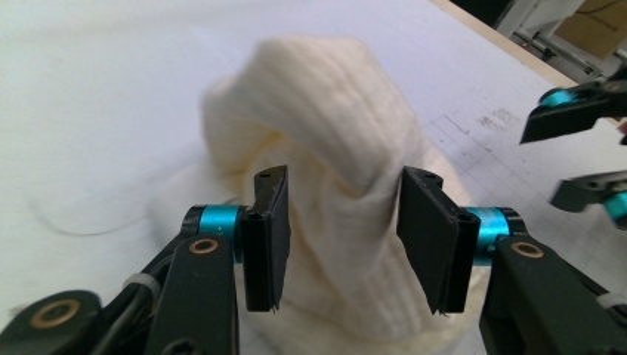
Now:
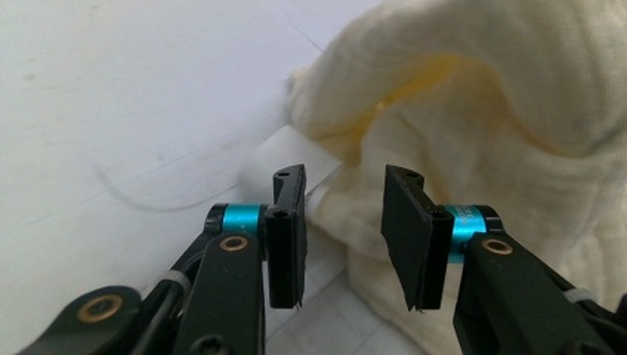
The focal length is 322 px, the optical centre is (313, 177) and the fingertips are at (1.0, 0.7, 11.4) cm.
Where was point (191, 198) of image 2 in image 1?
[109, 225]
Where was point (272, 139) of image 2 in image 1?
[177, 177]
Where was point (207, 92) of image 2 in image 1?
[141, 133]
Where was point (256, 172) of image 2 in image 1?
[161, 204]
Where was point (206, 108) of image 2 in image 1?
[137, 147]
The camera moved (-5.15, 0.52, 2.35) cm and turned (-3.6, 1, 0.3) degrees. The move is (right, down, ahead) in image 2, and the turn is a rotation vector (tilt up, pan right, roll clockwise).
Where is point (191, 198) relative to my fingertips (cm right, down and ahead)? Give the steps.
Same point in image 1: (109, 225)
Lens distortion: small
Without the rotation = (109, 225) rotated by (3.6, -1, -0.3) degrees = (103, 206)
Parallax in x = 103 − 191 = -88 px
Pixels from centre = 103 − 313 = -210 px
Depth = (focal length × move right − pixels from centre × move ahead) ÷ parallax = (322 × (-5.15) − (-210) × 2.35) ÷ (-88) = (-1658.3 − (-493.5)) ÷ (-88) = -1164.8 ÷ (-88) = 13.2 cm
Right of the camera = (x − centre x) × depth ÷ focal length = (191 − 313) × 13.2 ÷ 322 = -5.0 cm
Down from the camera = (y − centre y) × depth ÷ focal length = (198 − 177) × 13.2 ÷ 322 = 0.9 cm
From the fingertips = (right, down, depth) − fingertips = (-5.0, 0.9, 13.2) − (1.0, 0.7, 11.4) = (-6.0, 0.2, 1.8) cm
Between the fingers? no
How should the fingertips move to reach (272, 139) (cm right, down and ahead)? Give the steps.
Same point in image 1: (177, 177)
Lens distortion: small
Without the rotation = (177, 177) rotated by (3.6, -1, -0.3) degrees = (170, 157)
Parallax in x = 170 − 272 = -102 px
Pixels from centre = 170 − 313 = -143 px
Depth = (focal length × move right − pixels from centre × move ahead) ÷ parallax = (322 × (-5.15) − (-143) × 2.35) ÷ (-102) = (-1658.3 − (-336.05)) ÷ (-102) = -1322.25 ÷ (-102) = 13.0 cm
Right of the camera = (x − centre x) × depth ÷ focal length = (272 − 313) × 13.0 ÷ 322 = -1.7 cm
Down from the camera = (y − centre y) × depth ÷ focal length = (139 − 177) × 13.0 ÷ 322 = -1.5 cm
From the fingertips = (right, down, depth) − fingertips = (-1.7, -1.5, 13.0) − (1.0, 0.7, 11.4) = (-2.7, -2.2, 1.6) cm
Between the fingers? no
